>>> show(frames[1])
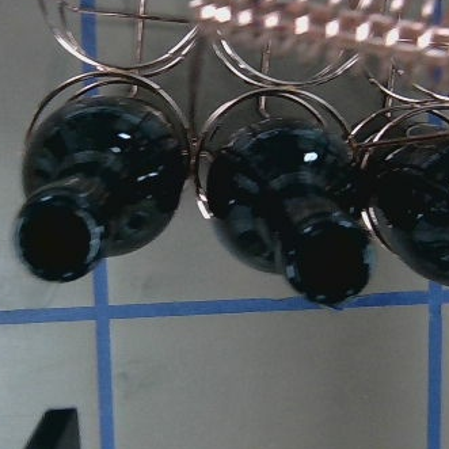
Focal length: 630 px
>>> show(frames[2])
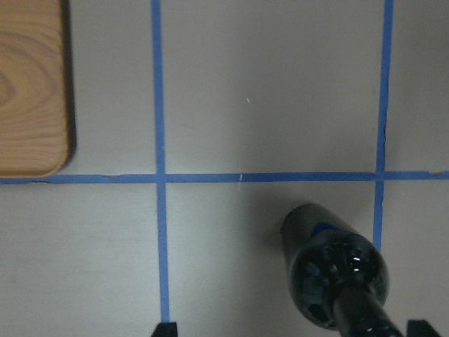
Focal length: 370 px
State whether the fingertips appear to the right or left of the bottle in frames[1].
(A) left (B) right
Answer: (B)
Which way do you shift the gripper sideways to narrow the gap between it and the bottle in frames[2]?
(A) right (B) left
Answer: (A)
